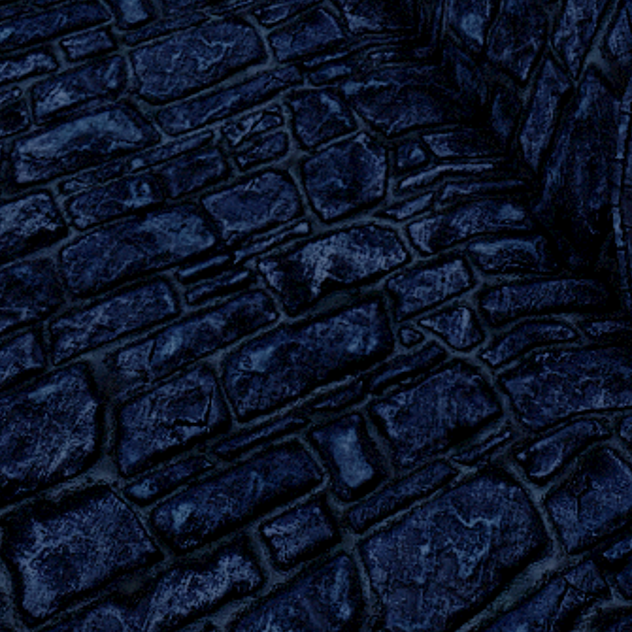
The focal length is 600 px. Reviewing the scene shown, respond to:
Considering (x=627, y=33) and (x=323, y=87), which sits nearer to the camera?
(x=627, y=33)

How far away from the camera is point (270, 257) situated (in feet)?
11.6

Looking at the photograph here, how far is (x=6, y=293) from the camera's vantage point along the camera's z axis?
11.4 feet

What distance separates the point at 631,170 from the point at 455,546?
6.52 ft

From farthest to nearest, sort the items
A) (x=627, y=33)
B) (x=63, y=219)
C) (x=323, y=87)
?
(x=323, y=87) → (x=63, y=219) → (x=627, y=33)

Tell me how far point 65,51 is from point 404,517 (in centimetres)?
373

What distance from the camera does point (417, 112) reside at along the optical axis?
3955 millimetres

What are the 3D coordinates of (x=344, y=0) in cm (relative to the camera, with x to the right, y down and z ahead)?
(22, -228, 440)

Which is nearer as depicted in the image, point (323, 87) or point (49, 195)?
point (49, 195)

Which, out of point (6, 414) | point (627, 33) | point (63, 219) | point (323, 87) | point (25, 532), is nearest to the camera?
point (627, 33)

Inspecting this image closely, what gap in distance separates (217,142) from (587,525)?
3.07m

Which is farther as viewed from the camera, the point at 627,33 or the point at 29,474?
the point at 29,474

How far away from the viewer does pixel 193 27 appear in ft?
14.2

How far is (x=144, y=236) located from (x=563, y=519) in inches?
108

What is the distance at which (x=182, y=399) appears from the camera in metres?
3.20

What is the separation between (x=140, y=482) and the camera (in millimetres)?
3024

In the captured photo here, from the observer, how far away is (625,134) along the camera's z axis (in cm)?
273

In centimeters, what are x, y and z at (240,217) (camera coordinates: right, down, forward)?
(-43, -58, 366)

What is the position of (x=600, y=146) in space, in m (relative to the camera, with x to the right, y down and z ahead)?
(1.51, -0.90, 3.09)

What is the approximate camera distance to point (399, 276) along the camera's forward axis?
347 centimetres

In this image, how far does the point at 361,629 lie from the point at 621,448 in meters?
1.59

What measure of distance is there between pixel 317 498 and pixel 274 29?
323cm

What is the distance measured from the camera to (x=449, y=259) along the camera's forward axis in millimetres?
3507
